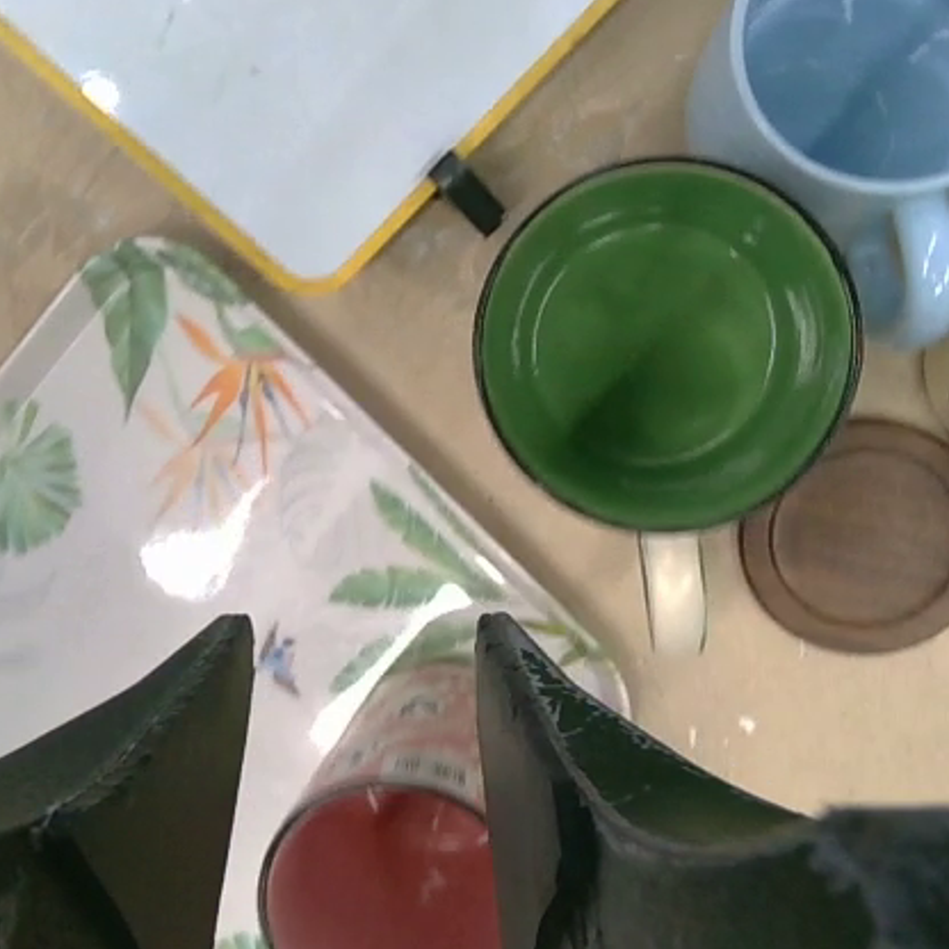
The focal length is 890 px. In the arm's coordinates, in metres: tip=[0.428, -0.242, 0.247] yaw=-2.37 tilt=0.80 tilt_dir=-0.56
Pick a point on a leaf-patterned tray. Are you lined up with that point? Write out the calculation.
Leaf-patterned tray: at (156, 473)
Where the gripper would land if lowered straight down: (519, 512)
Offset right in the image ≈ -0.160 m
Offset up in the image ≈ 0.015 m
Image right, in the arm's axes = (cos(yaw), sin(yaw)) = (cos(-2.37), sin(-2.37)) = (-0.717, -0.697)
Image up, in the arm's axes = (-sin(yaw), cos(yaw)) = (0.697, -0.717)
Move = offset right * image right + offset up * image up = -0.160 * (-0.717, -0.697) + 0.015 * (0.697, -0.717) = (0.125, 0.101) m
Goal = tip + move = (0.428, -0.242) + (0.125, 0.101) = (0.553, -0.141) m
Length of the move = sqrt(0.125^2 + 0.101^2) = 0.161 m
Lined up (within 0.02 m)? 0.161 >= 0.02, so no
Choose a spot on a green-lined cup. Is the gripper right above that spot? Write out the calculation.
Green-lined cup: at (667, 343)
Where the gripper would land if lowered straight down: (519, 512)
Offset right in the image ≈ 0.054 m
Offset up in the image ≈ 0.059 m
Image right, in the arm's axes = (cos(yaw), sin(yaw)) = (cos(-2.37), sin(-2.37)) = (-0.717, -0.697)
Image up, in the arm's axes = (-sin(yaw), cos(yaw)) = (0.697, -0.717)
Move = offset right * image right + offset up * image up = 0.054 * (-0.717, -0.697) + 0.059 * (0.697, -0.717) = (0.002, -0.080) m
Goal = tip + move = (0.428, -0.242) + (0.002, -0.080) = (0.430, -0.322) m
Length of the move = sqrt(0.002^2 + (-0.080)^2) = 0.080 m
Lined up (within 0.02 m)? 0.080 >= 0.02, so no
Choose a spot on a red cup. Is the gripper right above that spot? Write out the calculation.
Red cup: at (379, 909)
Where the gripper would land if lowered straight down: (519, 512)
Offset right in the image ≈ -0.034 m
Offset up in the image ≈ -0.123 m
Image right, in the arm's axes = (cos(yaw), sin(yaw)) = (cos(-2.37), sin(-2.37)) = (-0.717, -0.697)
Image up, in the arm's axes = (-sin(yaw), cos(yaw)) = (0.697, -0.717)
Move = offset right * image right + offset up * image up = -0.034 * (-0.717, -0.697) + (-0.123) * (0.697, -0.717) = (-0.061, 0.112) m
Goal = tip + move = (0.428, -0.242) + (-0.061, 0.112) = (0.367, -0.130) m
Length of the move = sqrt((-0.061)^2 + 0.112^2) = 0.128 m
Lined up (within 0.02 m)? 0.128 >= 0.02, so no
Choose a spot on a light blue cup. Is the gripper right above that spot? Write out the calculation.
Light blue cup: at (881, 62)
Where the gripper would land if lowered straight down: (519, 512)
Offset right in the image ≈ 0.129 m
Offset up in the image ≈ 0.162 m
Image right, in the arm's axes = (cos(yaw), sin(yaw)) = (cos(-2.37), sin(-2.37)) = (-0.717, -0.697)
Image up, in the arm's axes = (-sin(yaw), cos(yaw)) = (0.697, -0.717)
Move = offset right * image right + offset up * image up = 0.129 * (-0.717, -0.697) + 0.162 * (0.697, -0.717) = (0.020, -0.206) m
Goal = tip + move = (0.428, -0.242) + (0.020, -0.206) = (0.448, -0.448) m
Length of the move = sqrt(0.020^2 + (-0.206)^2) = 0.207 m
Lined up (within 0.02 m)? 0.207 >= 0.02, so no
